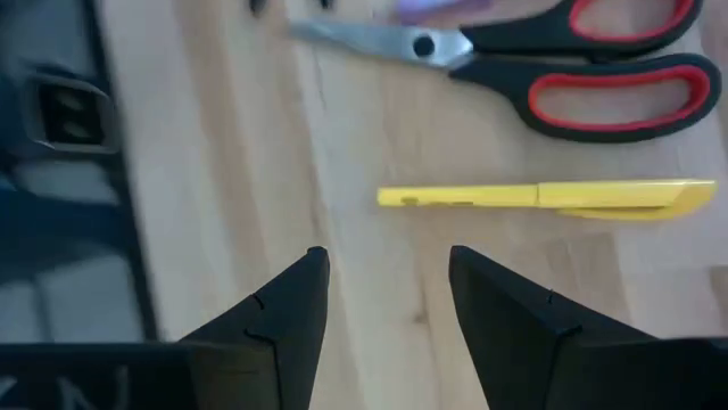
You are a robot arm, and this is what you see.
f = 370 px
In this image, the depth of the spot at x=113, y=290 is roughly 0.238m.
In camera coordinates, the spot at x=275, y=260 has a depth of 0.216m.
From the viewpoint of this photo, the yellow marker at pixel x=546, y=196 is 0.159m away.
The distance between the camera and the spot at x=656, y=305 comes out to 0.156m.
